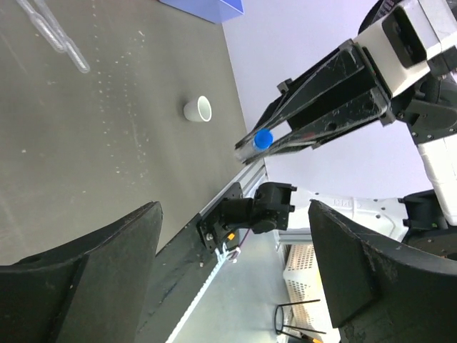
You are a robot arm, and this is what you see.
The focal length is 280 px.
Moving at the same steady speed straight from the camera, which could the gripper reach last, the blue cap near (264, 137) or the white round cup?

the white round cup

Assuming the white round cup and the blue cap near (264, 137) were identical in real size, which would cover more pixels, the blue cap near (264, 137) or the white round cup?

the blue cap

